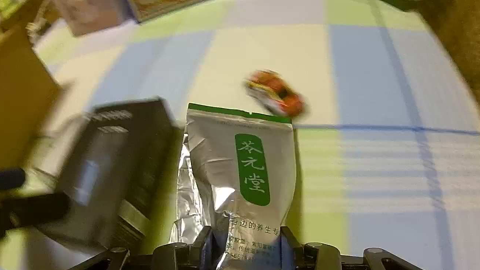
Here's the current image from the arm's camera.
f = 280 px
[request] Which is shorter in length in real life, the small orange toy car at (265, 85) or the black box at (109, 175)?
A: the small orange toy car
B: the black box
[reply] A
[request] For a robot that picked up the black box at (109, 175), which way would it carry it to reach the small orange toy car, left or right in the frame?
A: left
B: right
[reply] B
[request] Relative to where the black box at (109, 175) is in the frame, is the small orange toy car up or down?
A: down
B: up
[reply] B
